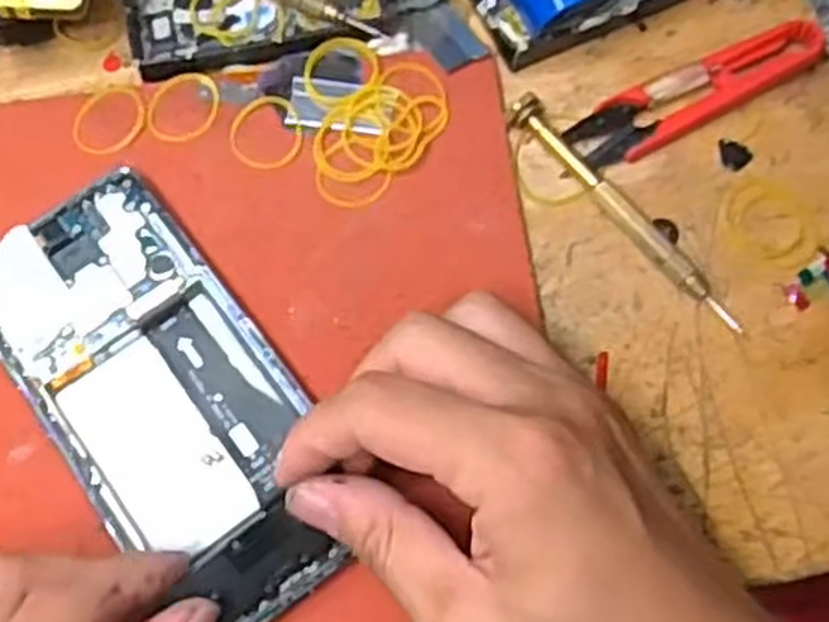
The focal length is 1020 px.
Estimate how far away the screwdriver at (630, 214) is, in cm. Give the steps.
Opposite edges: (514, 103), (735, 333)
True size across the view ≈ 11.0 cm
Size in pixels = √((735 − 514)² + (333 − 103)²) = 319 px
Depth = focal length × true size ÷ size in pixels = 1020 × 11.0 ÷ 319 = 35.2 cm
